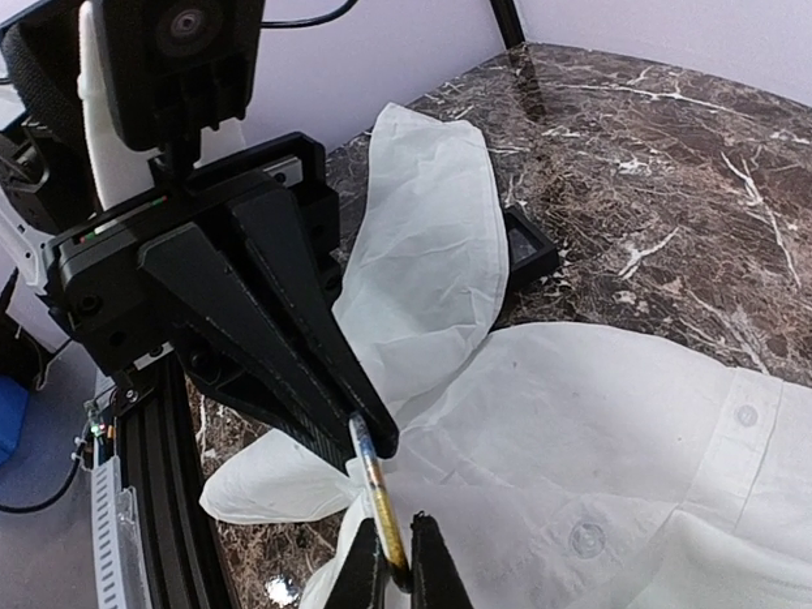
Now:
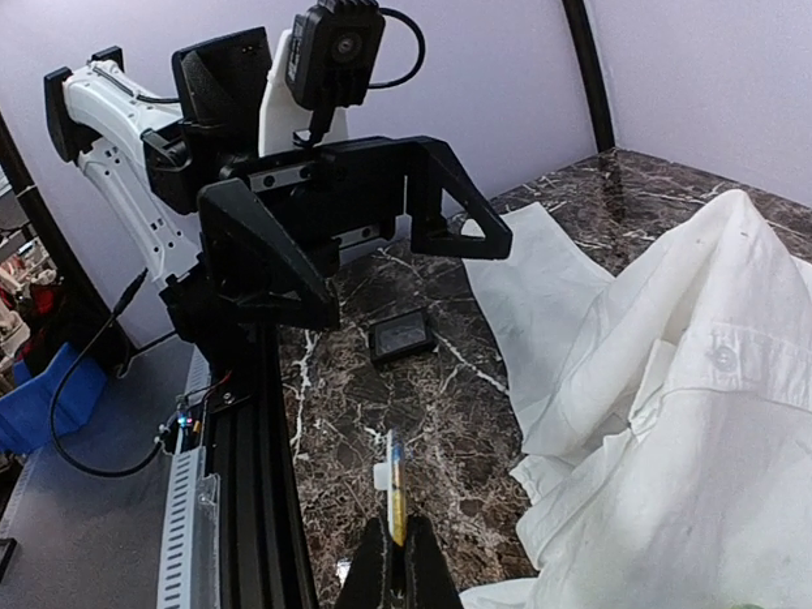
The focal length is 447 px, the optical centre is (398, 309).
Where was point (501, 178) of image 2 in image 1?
[400, 91]
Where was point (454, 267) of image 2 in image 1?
[352, 199]
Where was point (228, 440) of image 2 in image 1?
[138, 444]
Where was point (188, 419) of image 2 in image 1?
[100, 425]
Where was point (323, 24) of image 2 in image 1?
moved
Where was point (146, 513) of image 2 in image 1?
[77, 541]
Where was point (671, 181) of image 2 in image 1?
[592, 70]
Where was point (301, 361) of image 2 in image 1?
hidden
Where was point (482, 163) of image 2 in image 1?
[376, 78]
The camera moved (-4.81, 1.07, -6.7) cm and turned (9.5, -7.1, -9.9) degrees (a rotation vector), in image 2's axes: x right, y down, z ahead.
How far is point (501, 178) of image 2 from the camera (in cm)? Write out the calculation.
In image 1: (400, 91)
Lens distortion: too large to triangulate
Depth by eye ≈ 75.8 cm
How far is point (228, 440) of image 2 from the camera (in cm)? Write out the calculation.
In image 1: (138, 444)
Lens distortion: too large to triangulate
Depth by eye ≈ 44.7 cm
